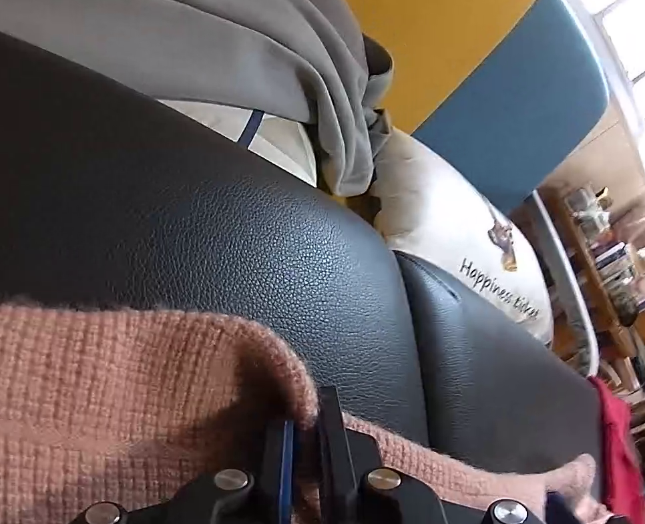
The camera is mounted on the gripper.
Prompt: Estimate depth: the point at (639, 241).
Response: Along the camera's viewing axis, the point at (639, 241) is 1.299 m out.

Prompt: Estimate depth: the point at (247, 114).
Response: Along the camera's viewing axis, the point at (247, 114) is 0.400 m out.

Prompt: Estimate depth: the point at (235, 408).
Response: Along the camera's viewing axis, the point at (235, 408) is 0.105 m out.

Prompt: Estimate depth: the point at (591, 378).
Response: Along the camera's viewing axis, the point at (591, 378) is 0.576 m out.

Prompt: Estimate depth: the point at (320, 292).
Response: Along the camera's viewing axis, the point at (320, 292) is 0.186 m out.

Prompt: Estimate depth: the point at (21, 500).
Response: Along the camera's viewing axis, the point at (21, 500) is 0.063 m out.

